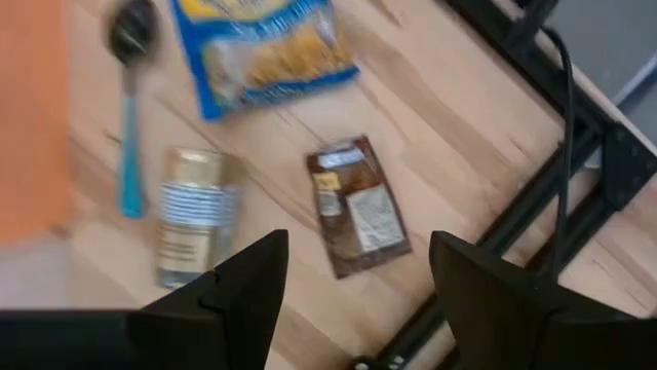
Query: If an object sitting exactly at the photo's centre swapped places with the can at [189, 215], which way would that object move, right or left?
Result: left
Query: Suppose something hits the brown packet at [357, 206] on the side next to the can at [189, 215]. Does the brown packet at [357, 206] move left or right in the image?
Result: right
